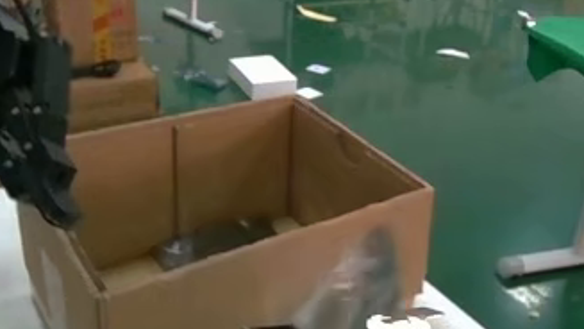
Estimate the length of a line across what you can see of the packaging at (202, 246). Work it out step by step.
Real size ~ 34.4 cm
Opposite edges: (46, 325), (385, 155)
Size in pixels = sqrt((385 - 46)**2 + (325 - 155)**2) = 379 px
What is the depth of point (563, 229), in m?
2.159
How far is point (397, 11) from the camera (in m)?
4.123
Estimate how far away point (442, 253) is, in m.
2.003
